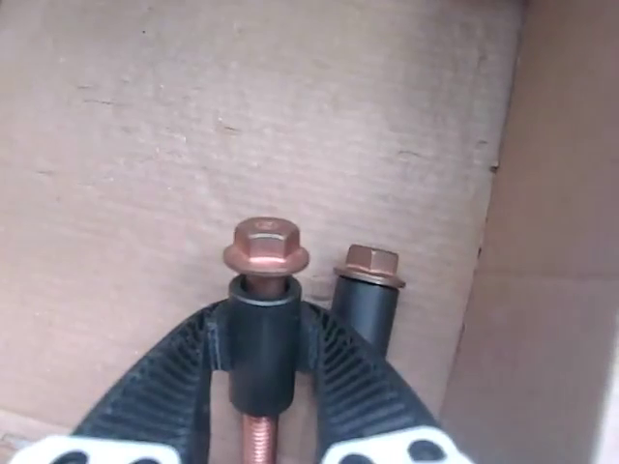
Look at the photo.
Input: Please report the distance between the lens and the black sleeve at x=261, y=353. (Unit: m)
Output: 0.110 m
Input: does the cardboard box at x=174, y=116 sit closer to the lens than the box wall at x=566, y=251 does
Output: nope
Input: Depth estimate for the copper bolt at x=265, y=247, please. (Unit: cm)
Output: 10.3 cm
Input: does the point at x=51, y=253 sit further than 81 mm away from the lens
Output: yep
